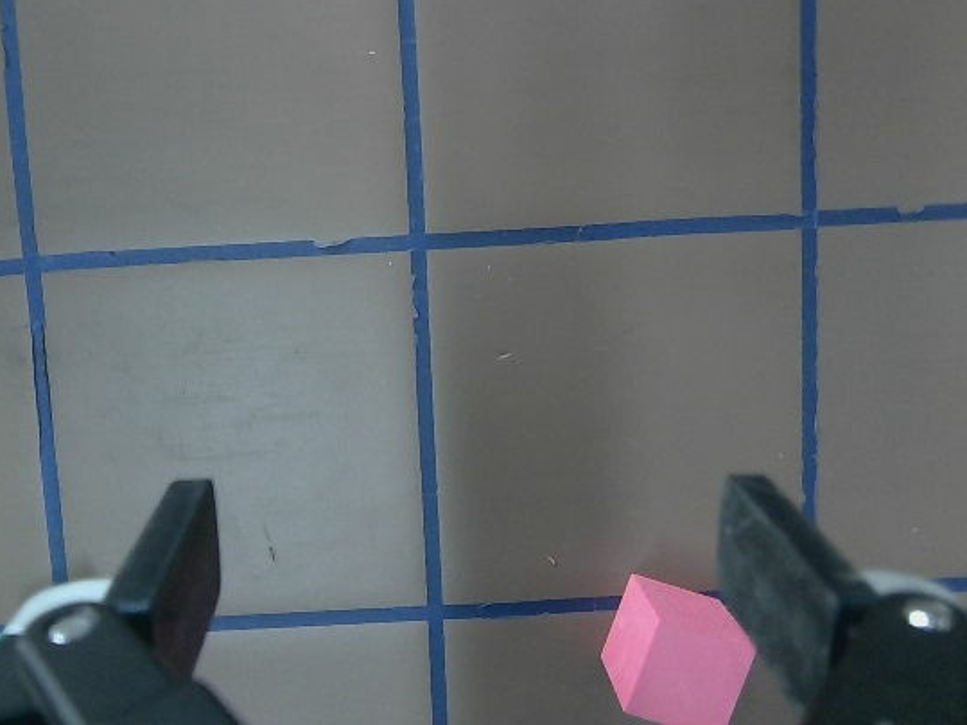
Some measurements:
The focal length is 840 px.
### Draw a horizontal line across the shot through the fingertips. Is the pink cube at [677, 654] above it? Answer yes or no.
No.

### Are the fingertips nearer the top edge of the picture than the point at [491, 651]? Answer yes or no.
Yes.

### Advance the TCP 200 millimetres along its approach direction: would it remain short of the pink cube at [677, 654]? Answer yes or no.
yes

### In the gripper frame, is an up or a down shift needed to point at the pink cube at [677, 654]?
It's down in the gripper's frame.

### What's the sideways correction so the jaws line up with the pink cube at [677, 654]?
I'd say 131 millimetres right.

